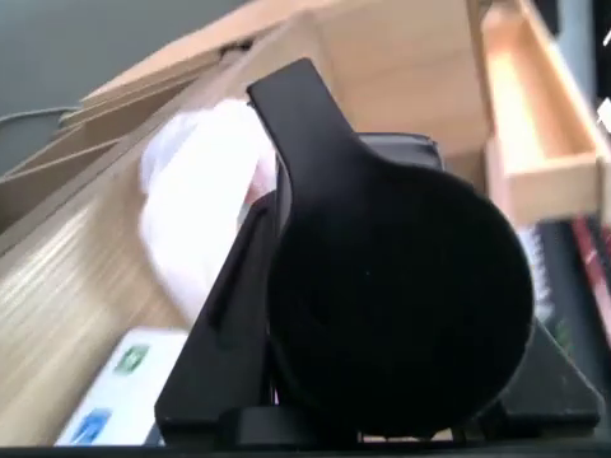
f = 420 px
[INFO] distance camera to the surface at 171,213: 30.1 centimeters
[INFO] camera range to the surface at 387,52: 71.6 centimeters
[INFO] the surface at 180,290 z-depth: 29.8 centimeters
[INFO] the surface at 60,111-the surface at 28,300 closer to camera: the surface at 28,300
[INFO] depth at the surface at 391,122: 78.7 centimeters
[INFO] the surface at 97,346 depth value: 27.7 centimeters
